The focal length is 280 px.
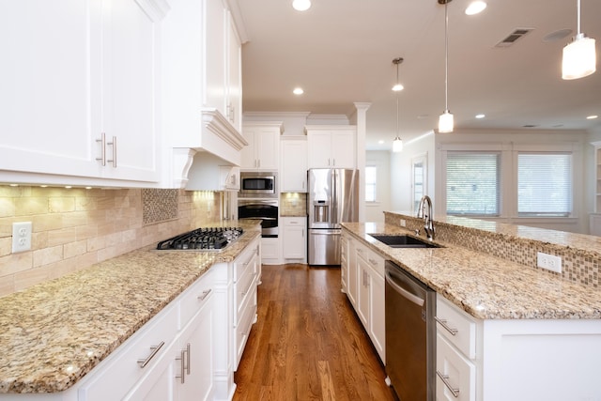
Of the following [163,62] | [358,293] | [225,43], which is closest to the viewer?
[163,62]

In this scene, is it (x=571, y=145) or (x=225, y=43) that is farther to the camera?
(x=571, y=145)

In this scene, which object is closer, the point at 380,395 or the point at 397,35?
the point at 380,395

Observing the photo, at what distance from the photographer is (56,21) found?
88cm

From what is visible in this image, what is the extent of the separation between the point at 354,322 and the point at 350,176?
275cm

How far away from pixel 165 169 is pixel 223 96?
0.75 meters

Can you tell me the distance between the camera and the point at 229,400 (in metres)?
1.71

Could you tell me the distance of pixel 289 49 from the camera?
3.16 metres

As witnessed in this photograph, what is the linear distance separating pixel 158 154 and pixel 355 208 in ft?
12.6

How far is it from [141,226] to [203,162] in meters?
0.84

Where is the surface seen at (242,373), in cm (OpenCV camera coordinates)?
(-41, 123, 202)

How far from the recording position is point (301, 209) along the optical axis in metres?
5.55

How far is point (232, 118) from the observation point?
2.33 m

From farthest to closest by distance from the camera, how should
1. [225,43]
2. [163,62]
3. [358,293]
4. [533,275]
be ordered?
1. [358,293]
2. [225,43]
3. [163,62]
4. [533,275]

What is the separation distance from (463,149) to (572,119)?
2.06 meters

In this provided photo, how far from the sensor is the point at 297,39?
9.75 ft

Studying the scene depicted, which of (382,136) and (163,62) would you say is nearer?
(163,62)

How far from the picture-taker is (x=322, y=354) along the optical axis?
2250 millimetres

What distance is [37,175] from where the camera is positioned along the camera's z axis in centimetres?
82

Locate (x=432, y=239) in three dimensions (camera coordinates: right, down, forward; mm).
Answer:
(1104, 322, 2383)

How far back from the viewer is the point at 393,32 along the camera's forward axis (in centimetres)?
285

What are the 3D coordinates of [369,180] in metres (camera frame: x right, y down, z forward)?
(2.37, -0.68, 9.77)

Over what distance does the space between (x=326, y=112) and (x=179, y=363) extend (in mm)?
5039
